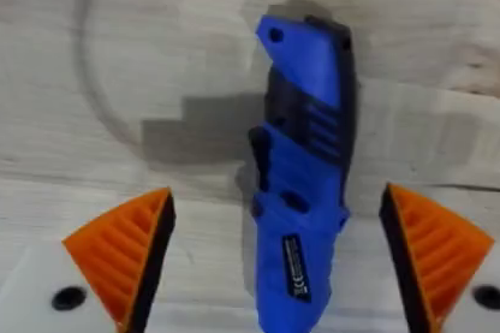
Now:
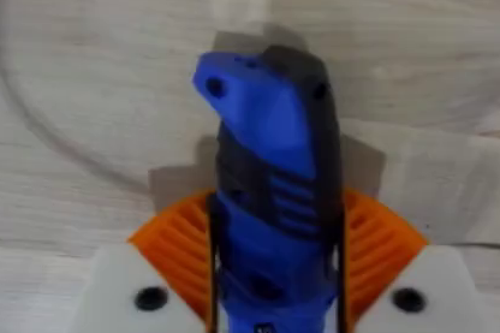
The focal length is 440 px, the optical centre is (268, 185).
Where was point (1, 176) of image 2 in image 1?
[79, 121]
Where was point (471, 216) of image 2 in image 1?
[447, 160]
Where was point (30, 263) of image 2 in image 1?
[91, 201]
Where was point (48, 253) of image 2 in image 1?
[107, 191]
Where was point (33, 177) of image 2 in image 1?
[103, 122]
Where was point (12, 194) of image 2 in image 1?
[85, 137]
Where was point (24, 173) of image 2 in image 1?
[97, 119]
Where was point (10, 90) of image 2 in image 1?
[95, 49]
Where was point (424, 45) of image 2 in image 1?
[406, 16]
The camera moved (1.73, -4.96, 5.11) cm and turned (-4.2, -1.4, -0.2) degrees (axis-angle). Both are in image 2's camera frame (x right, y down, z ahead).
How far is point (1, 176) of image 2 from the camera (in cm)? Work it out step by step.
Match in image 1: (79, 121)
Lens distortion: small
Without the rotation = (79, 121) rotated by (4.2, 1.4, 0.2) degrees = (89, 88)
Shift in x = 89 − 1 = 88 px
Pixels from centre = 89 − 268 = -179 px
Depth = (focal length × move right − pixels from centre × move ahead) / shift = (440 × 1.73 − (-179) × 5.11) / 88 = (761.2 − (-914.69)) / 88 = 1675.89 / 88 = 19.0 cm
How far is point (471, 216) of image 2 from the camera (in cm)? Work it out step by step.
Match in image 1: (447, 160)
Lens distortion: small
Without the rotation = (447, 160) rotated by (4.2, 1.4, 0.2) degrees = (461, 128)
Shift in y = 128 − 216 = -88 px
Pixels from centre = 128 − 185 = -57 px
Depth = (focal length × move down − pixels from centre × move ahead) / shift = (440 × (-4.96) − (-57) × 5.11) / (-88) = (-2182.4 − (-291.27)) / (-88) = -1891.13 / (-88) = 21.5 cm
